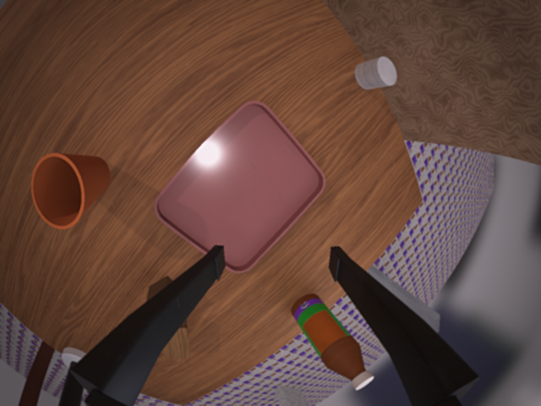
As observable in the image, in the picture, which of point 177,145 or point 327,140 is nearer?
point 177,145

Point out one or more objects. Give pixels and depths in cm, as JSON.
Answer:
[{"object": "cylinder", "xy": [375, 74], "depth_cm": 22.8}, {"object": "cup", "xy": [65, 189], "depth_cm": 15.1}, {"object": "bottle", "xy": [330, 340], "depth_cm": 25.1}, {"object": "tray", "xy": [242, 188], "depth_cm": 25.4}, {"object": "block", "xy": [178, 344], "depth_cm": 24.8}]

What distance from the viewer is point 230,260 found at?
0.276 metres

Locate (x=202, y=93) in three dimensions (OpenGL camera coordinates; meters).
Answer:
(-0.077, 0.123, -0.210)

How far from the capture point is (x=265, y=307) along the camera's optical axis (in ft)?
1.071

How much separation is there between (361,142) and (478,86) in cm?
35.0

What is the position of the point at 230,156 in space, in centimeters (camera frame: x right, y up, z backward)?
(-4.6, 5.4, -23.9)

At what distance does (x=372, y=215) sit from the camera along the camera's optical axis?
13.75 inches

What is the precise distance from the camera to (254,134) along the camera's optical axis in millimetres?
241

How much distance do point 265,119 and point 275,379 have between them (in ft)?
9.220

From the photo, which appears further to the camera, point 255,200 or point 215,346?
point 215,346

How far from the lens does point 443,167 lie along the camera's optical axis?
1.897 m

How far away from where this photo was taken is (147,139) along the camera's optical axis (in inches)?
8.00

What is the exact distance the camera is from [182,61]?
0.190 meters

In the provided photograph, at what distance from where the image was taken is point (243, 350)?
1.130 feet

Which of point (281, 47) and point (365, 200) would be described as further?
point (365, 200)

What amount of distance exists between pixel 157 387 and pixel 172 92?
584mm

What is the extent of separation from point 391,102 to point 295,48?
468mm
